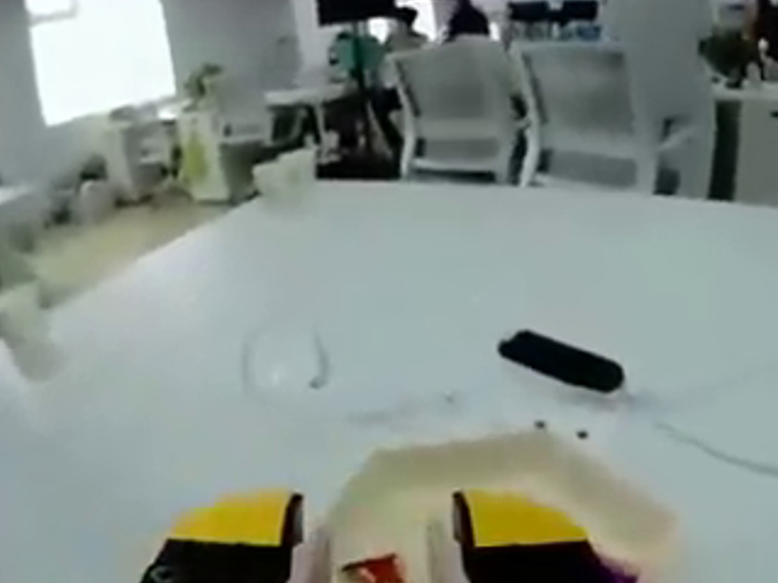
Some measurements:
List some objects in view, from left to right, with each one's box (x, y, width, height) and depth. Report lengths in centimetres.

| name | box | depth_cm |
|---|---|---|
| white cabinet | [178, 107, 83, 95] | 362.0 |
| white office chair | [205, 71, 68, 75] | 366.2 |
| white office chair | [388, 39, 129, 144] | 202.5 |
| black oblong device | [498, 329, 126, 64] | 40.0 |
| white office chair | [512, 41, 203, 157] | 156.9 |

